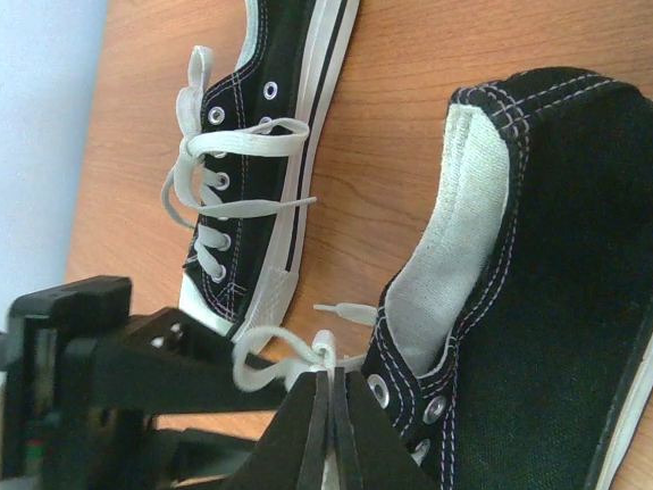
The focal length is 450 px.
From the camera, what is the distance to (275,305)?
0.792 feet

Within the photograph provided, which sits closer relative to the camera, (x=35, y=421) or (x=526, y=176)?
(x=526, y=176)

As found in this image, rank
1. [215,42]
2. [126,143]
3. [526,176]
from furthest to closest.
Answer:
[126,143], [215,42], [526,176]

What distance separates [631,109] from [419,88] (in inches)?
4.18

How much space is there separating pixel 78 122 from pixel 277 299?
58.6 centimetres

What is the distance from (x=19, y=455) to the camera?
13.9 centimetres

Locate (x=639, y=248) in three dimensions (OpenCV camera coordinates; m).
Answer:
(0.075, 0.001, 0.105)

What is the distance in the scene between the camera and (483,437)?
5.33 inches

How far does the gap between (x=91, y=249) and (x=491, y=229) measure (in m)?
0.575

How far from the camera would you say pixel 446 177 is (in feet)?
0.388

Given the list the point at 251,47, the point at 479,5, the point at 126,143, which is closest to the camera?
the point at 479,5

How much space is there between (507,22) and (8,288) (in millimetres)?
746

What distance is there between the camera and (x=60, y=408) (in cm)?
14.0

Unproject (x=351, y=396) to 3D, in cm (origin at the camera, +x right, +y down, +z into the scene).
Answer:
(0.4, 2.7, 7.9)

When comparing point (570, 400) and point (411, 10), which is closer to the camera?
point (570, 400)

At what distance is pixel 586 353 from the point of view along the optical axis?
114mm

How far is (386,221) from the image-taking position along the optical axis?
0.206 metres

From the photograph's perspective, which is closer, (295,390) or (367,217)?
(295,390)

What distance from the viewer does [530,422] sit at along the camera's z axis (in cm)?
12.5

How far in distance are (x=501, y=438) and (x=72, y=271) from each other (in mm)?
668

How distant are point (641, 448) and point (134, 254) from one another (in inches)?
17.05

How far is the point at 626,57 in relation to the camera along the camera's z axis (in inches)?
5.40

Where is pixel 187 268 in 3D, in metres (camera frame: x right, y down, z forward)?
(-0.085, 0.014, 0.272)
